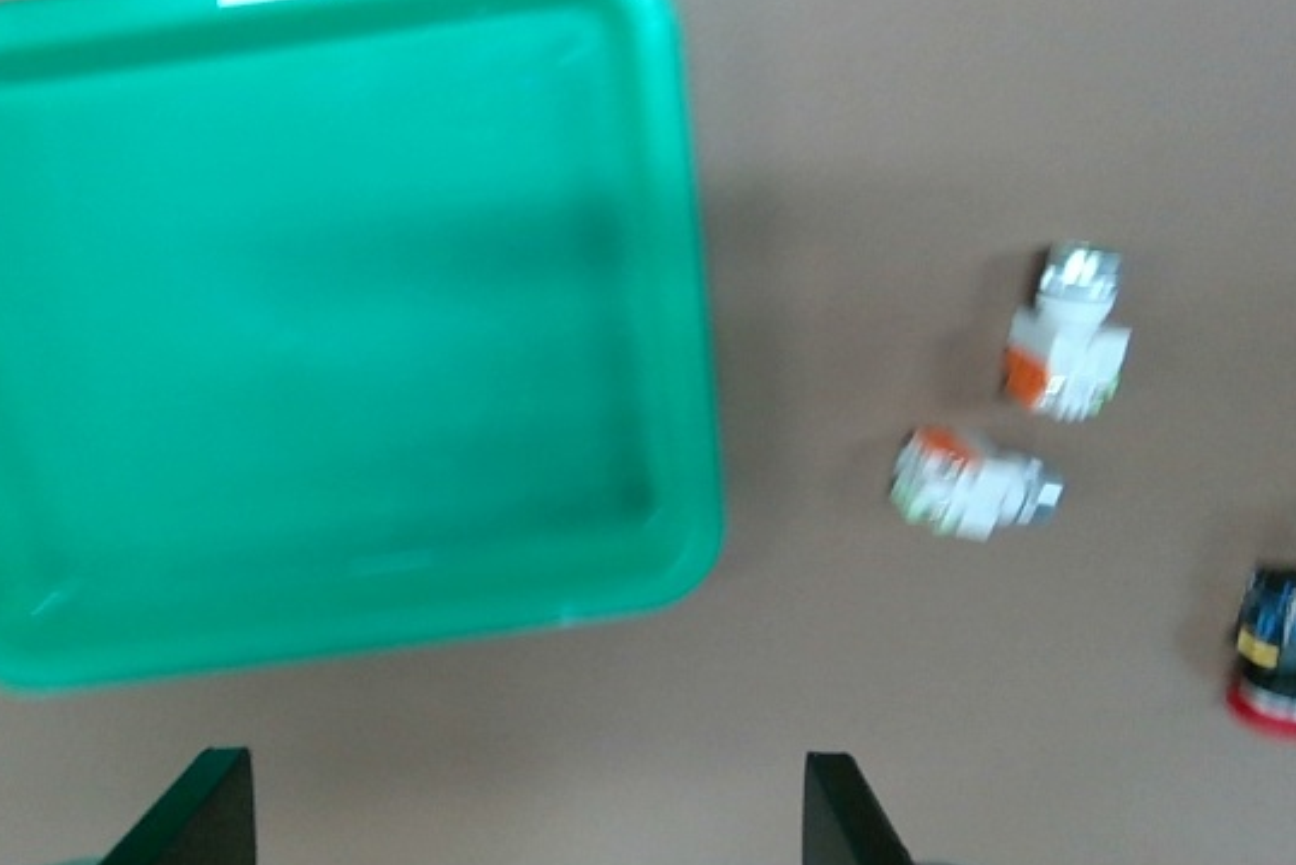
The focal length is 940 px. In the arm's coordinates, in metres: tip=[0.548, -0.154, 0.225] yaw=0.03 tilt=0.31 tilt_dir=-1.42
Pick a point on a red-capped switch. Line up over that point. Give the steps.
Red-capped switch: pixel (1287, 654)
Going straight down, the gripper lands at: (541, 351)
Error right in the picture ≈ 0.348 m
Error up in the picture ≈ -0.159 m
Picture right, in the arm's axes = (cos(yaw), sin(yaw)) = (cos(0.03), sin(0.03)) = (1.000, 0.030)
Picture up, in the arm's axes = (-sin(yaw), cos(yaw)) = (-0.030, 1.000)
Move = error right · picture right + error up · picture up = 0.348 · (1.000, 0.030) + (-0.159) · (-0.030, 1.000) = (0.353, -0.149) m
New position = tip + move = (0.548, -0.154) + (0.353, -0.149) = (0.901, -0.303) m
Distance to move = √(0.353² + (-0.149)²) = 0.383 m
Lined up already (within 0.02 m)? 0.383 ≥ 0.02, so no
